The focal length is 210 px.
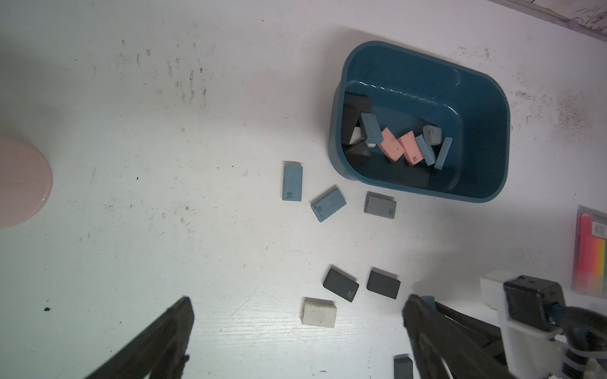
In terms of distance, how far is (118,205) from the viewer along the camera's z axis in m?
0.251

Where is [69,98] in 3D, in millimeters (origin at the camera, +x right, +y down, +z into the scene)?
(-269, -97, 248)

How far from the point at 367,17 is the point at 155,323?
42.1cm

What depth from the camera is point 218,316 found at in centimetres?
26.5

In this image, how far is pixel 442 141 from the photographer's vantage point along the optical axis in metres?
0.339

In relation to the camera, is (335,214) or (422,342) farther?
(335,214)

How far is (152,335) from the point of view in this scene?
7.2cm

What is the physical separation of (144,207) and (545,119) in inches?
26.39

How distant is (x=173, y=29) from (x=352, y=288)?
39.9 centimetres

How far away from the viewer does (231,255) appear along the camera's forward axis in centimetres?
27.2

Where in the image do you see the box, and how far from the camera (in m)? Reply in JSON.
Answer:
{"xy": [479, 138], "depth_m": 0.318}

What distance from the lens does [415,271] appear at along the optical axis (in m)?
0.321

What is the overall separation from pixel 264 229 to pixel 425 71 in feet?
0.967

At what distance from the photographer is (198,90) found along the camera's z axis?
0.908 ft

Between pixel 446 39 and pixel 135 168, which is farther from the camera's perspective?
pixel 446 39

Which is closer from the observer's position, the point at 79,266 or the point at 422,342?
the point at 422,342

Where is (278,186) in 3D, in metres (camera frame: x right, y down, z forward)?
(-0.030, -0.001, 0.289)

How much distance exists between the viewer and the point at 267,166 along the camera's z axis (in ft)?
0.943
